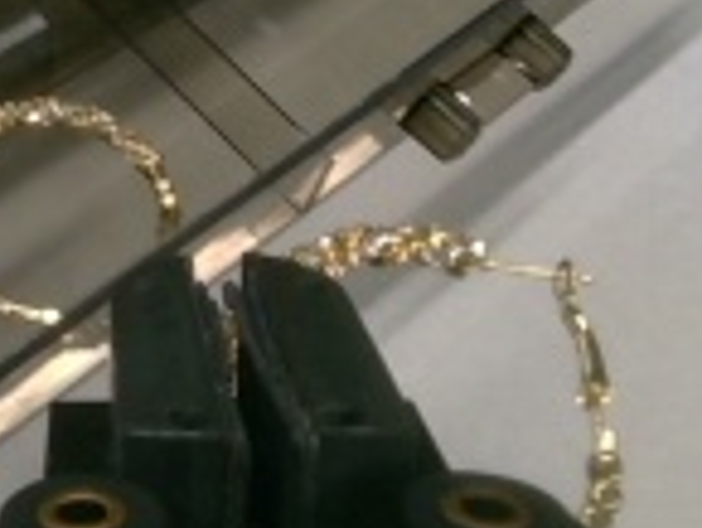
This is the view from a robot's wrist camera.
(1) Tell me which of point (x=259, y=336) and point (x=530, y=201) sits nearer to the lens. Answer in a sentence.
Solution: In the comparison between point (x=259, y=336) and point (x=530, y=201), the closer to the camera is point (x=259, y=336).
(2) Tell me the distance from the camera to point (x=191, y=399). Answer in a sentence.
Solution: The range from the camera to point (x=191, y=399) is 3.2 in.
(3) How far away does point (x=41, y=307) sit from the point where this was shot? Answer in a sentence.
Solution: Point (x=41, y=307) sits 7.8 in from the camera.
